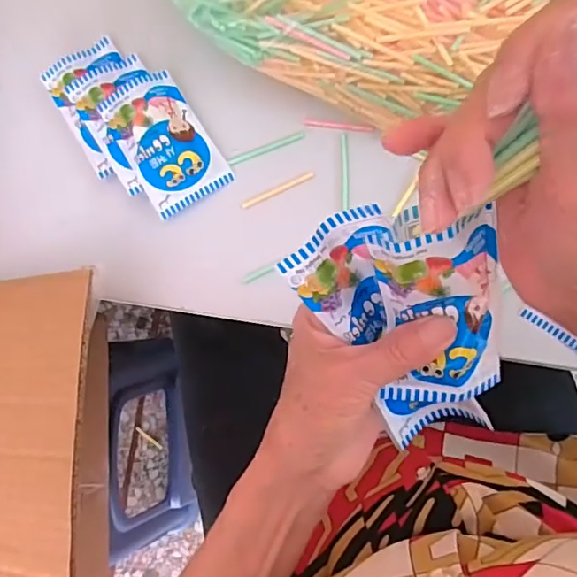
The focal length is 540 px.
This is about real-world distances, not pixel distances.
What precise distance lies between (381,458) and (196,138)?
0.298 meters

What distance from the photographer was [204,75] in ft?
1.421

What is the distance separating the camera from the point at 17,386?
1.215 feet

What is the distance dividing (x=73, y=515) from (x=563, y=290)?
0.998 ft

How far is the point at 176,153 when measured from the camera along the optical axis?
1.347ft

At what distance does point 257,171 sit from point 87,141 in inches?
5.40

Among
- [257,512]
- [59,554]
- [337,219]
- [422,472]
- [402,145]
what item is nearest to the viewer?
[402,145]

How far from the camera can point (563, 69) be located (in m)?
0.156

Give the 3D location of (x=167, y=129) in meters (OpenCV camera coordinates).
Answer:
(-0.093, -0.122, 0.412)

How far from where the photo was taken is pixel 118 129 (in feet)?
1.366

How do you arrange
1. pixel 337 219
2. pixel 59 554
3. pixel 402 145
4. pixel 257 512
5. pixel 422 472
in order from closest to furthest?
pixel 402 145
pixel 337 219
pixel 257 512
pixel 59 554
pixel 422 472

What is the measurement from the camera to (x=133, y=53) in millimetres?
433

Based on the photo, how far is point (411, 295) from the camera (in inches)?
9.42

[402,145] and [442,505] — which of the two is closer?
[402,145]

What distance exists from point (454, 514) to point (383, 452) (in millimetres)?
110

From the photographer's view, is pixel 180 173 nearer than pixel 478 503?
No

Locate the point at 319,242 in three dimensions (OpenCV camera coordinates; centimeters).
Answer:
(1.4, -2.1, 25.2)

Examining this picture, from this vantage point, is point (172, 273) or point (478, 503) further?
point (172, 273)

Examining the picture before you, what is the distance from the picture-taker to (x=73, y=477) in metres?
0.336

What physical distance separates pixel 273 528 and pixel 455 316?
145 mm

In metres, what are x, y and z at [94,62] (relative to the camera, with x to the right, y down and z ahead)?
(-0.159, -0.185, 0.438)

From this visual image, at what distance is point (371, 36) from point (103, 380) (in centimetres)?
49.4

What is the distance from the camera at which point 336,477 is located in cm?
28.0
